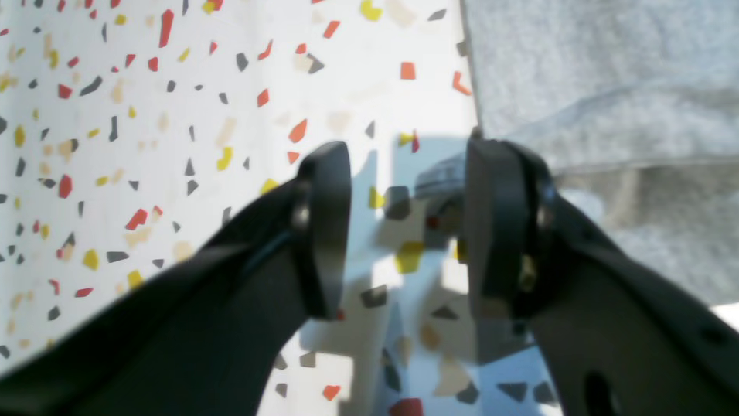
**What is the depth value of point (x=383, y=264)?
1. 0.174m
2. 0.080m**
1

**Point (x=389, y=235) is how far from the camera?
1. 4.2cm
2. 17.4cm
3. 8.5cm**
2

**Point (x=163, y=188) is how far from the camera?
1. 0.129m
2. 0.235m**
2

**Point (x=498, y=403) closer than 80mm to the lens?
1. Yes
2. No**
2

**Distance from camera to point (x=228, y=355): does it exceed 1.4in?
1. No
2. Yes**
2

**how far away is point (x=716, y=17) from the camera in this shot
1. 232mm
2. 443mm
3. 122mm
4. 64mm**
3

